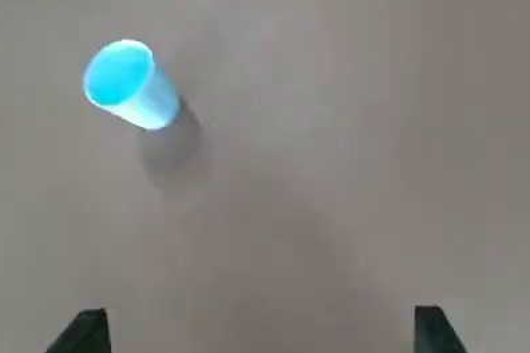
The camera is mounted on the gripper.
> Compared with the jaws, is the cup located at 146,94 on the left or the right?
left
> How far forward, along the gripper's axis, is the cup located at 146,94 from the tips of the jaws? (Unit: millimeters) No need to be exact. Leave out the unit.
365
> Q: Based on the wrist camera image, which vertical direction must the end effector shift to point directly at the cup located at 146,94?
up
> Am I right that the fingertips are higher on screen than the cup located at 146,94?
no
